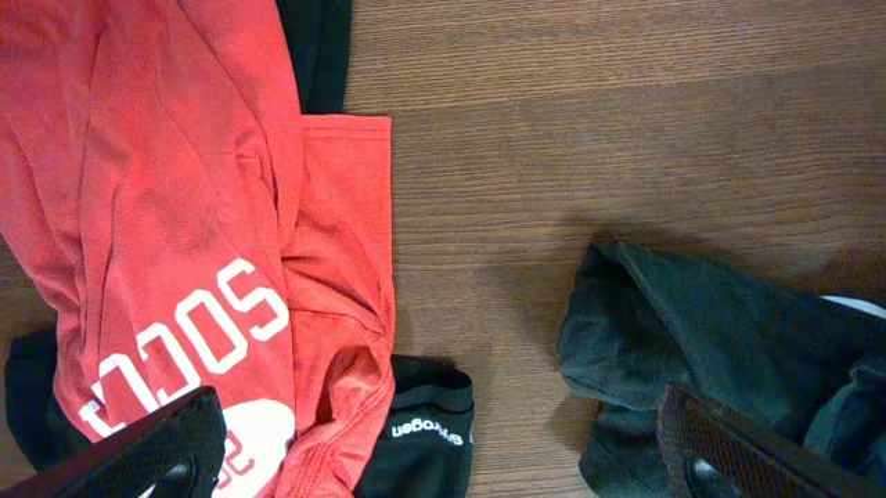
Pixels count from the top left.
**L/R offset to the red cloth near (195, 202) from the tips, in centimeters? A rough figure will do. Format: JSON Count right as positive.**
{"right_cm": -15}

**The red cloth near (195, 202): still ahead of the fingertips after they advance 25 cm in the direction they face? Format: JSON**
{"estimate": false}

